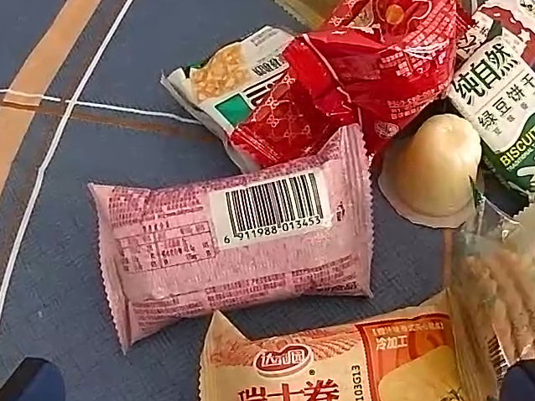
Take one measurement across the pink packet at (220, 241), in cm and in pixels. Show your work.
Physical size: about 10.3 cm
Edge pixels: (101, 268), (370, 209)
Size in the image = sqrt((370 - 101)^2 + (268 - 209)^2) = 275 px
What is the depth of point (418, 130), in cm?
19.7
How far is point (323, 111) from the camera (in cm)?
18.0
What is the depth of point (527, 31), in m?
0.224
